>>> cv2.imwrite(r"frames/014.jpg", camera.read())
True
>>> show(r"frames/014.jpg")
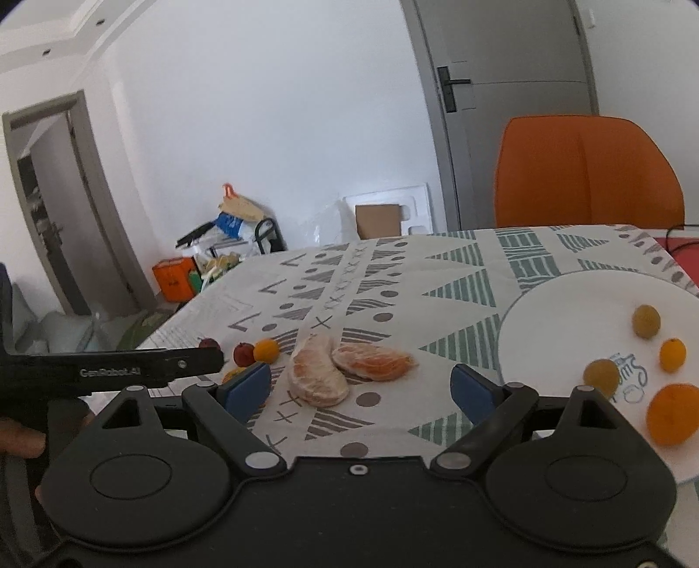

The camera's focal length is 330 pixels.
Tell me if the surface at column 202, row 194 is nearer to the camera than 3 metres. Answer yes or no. yes
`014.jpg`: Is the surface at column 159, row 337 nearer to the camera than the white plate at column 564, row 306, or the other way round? the white plate at column 564, row 306
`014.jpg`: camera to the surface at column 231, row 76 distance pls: roughly 1.49 metres
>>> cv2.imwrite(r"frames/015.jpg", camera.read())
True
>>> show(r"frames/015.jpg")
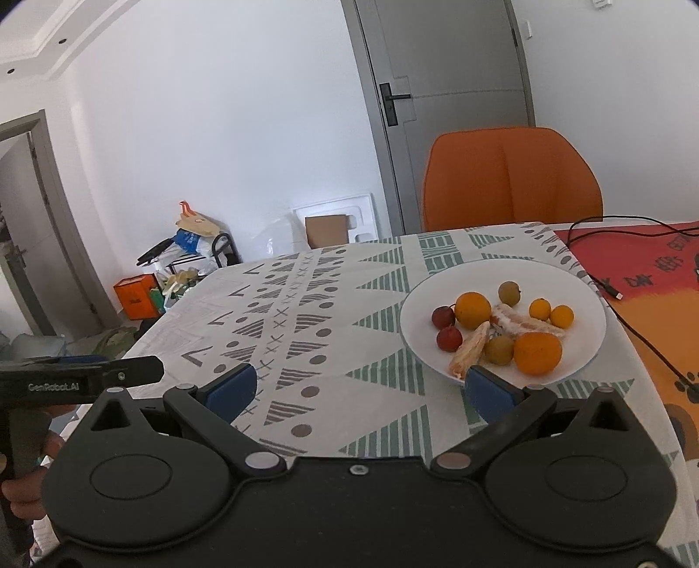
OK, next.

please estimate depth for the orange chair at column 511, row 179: roughly 0.73 metres
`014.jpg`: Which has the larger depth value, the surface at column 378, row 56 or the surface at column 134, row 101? the surface at column 134, row 101
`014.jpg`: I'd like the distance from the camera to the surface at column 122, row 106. roughly 1.71 metres
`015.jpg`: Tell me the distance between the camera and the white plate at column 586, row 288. roughly 0.27 metres
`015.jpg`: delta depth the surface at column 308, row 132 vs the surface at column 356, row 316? roughly 1.20 metres
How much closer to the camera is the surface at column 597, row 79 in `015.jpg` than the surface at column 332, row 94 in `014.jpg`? 0.74 metres
